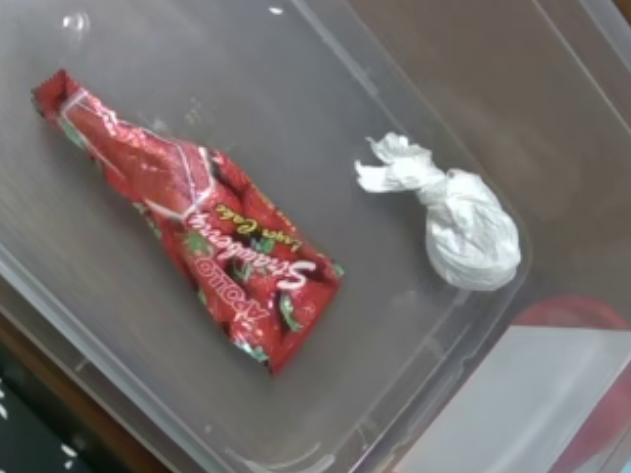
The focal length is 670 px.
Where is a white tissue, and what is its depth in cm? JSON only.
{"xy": [474, 252], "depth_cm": 26.9}
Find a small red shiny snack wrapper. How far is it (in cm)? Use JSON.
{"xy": [265, 279], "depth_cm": 26.0}
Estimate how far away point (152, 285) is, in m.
0.26
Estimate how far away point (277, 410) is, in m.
0.27
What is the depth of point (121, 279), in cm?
25.5
